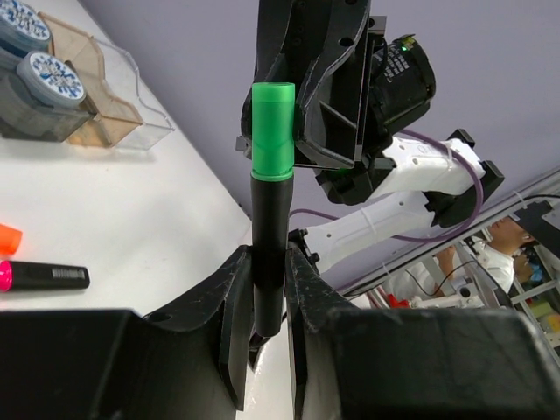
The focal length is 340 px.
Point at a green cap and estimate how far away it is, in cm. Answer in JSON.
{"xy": [273, 98], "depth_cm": 11.7}
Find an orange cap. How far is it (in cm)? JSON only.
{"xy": [10, 236], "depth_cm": 29.9}
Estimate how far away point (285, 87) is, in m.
0.118
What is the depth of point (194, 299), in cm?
8.7
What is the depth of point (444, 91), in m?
0.686
